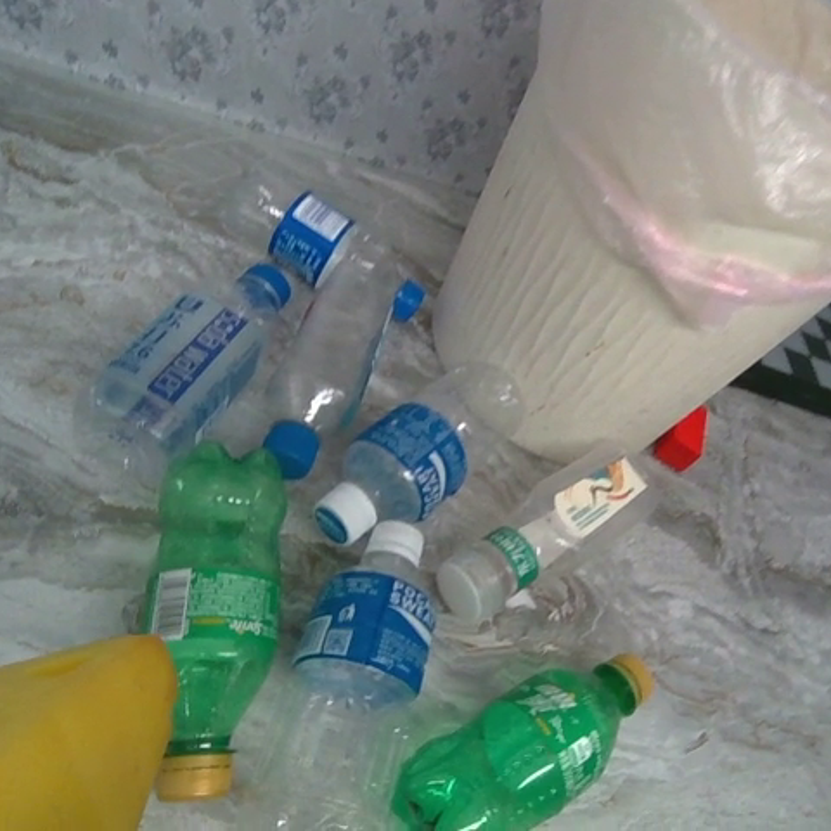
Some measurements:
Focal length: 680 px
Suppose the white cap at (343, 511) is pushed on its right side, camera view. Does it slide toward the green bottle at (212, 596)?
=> Yes.
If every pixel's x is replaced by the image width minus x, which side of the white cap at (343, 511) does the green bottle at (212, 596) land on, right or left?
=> Right.
